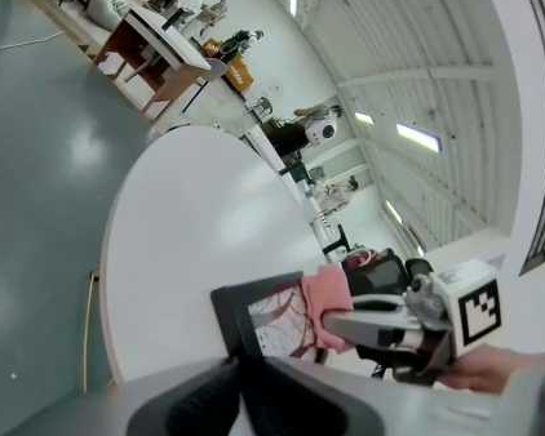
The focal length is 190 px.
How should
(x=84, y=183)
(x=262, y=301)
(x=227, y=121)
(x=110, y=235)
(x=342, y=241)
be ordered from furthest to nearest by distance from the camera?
(x=227, y=121) → (x=342, y=241) → (x=84, y=183) → (x=262, y=301) → (x=110, y=235)

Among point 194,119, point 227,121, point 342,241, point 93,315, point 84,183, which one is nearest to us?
point 93,315

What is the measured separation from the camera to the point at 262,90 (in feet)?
18.28

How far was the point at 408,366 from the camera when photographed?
6.17 inches

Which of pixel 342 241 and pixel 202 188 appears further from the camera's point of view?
pixel 342 241

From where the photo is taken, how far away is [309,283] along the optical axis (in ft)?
0.68

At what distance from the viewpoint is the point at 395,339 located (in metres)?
0.16

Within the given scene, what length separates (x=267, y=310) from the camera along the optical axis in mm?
136

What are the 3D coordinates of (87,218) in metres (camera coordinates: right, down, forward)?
(-0.722, -0.035, 0.579)

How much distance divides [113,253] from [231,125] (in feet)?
13.52

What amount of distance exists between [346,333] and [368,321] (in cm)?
2.6

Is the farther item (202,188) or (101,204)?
(101,204)

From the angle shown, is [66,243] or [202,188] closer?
[202,188]

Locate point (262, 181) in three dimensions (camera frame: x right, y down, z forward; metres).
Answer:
(-0.015, -0.060, 0.322)

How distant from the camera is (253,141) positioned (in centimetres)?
125.0

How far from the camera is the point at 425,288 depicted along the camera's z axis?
7.34 inches

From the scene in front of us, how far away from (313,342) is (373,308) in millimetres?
91

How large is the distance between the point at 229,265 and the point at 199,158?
107 millimetres

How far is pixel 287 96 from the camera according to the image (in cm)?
564.3

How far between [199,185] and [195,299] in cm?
9.8

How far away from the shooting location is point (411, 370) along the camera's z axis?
153mm

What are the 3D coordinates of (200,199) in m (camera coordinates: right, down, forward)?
(-0.057, -0.016, 0.152)

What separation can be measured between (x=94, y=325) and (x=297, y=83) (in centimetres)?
665.7
